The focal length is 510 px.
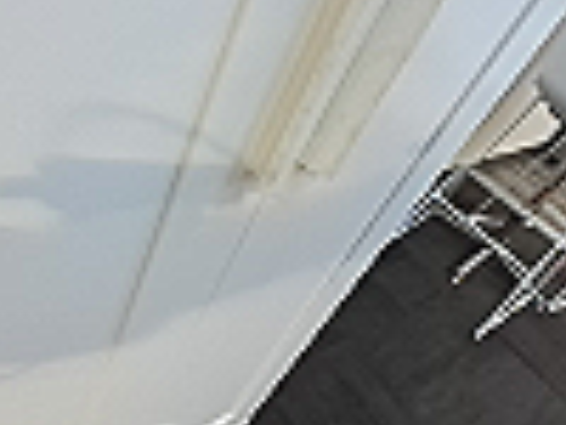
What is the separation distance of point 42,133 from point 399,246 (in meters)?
1.92

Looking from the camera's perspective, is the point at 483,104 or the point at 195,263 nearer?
the point at 195,263

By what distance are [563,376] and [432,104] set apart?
65.74 inches

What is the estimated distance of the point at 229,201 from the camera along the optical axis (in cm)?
44.1

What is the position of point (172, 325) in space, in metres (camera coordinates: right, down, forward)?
(-0.124, 0.128, 0.557)

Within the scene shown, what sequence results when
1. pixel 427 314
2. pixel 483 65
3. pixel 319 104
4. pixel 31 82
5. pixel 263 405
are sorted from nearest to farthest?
pixel 31 82
pixel 319 104
pixel 483 65
pixel 263 405
pixel 427 314

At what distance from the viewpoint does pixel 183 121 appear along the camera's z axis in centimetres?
33.9

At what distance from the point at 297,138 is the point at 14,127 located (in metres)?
0.20

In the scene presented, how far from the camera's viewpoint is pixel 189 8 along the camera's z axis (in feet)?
0.92

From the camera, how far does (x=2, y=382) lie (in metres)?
0.41

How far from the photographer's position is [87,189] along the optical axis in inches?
12.76

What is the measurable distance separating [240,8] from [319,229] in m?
0.36

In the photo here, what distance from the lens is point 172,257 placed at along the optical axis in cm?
45.1

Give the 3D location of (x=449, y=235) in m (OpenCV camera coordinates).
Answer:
(0.731, 0.103, 2.317)

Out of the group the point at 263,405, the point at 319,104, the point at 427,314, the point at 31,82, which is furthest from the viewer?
the point at 427,314

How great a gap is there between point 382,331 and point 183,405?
3.265 ft

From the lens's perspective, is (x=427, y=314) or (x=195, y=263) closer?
(x=195, y=263)

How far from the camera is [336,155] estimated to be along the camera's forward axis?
1.454 feet

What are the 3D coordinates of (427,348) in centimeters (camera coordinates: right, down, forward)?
(46.8, 44.6, 168.6)

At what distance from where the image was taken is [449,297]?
1957 mm

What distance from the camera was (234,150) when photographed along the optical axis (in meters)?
0.39

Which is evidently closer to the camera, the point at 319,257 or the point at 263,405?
the point at 319,257

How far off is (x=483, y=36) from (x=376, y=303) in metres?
1.31
